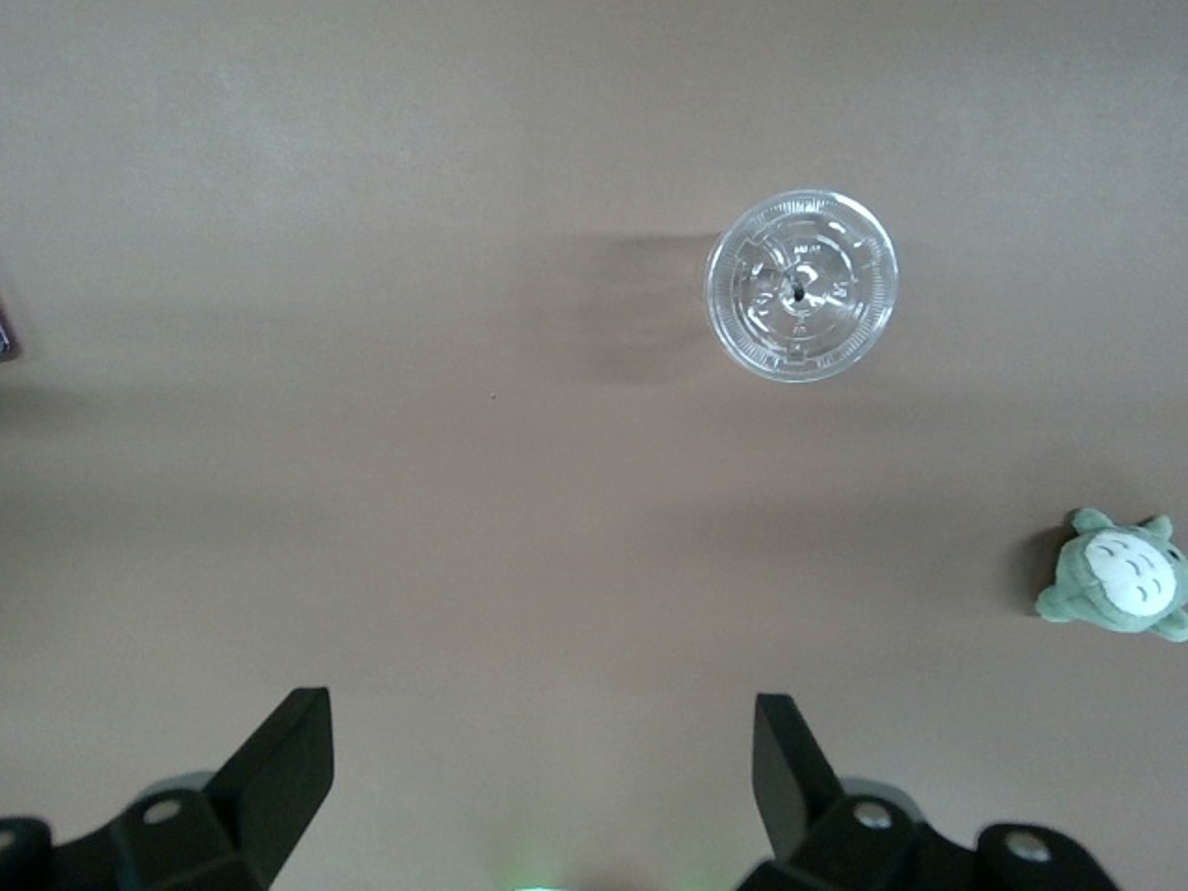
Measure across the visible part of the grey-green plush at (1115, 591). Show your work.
Real size ≈ 7.8 cm
Edge pixels: (1109, 629), (1126, 526)
Apparent size = √((1126 - 1109)² + (629 - 526)²) = 104 px
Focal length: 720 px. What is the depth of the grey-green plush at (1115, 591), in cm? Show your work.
Distance = focal length · real size / apparent size = 720 · 7.8 / 104 = 54.0 cm
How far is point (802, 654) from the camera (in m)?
0.599
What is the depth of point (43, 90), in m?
0.468
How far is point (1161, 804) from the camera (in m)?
0.650
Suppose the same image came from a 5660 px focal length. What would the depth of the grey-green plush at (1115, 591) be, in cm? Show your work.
Distance = focal length · real size / apparent size = 5660 · 7.8 / 104 = 424.5 cm
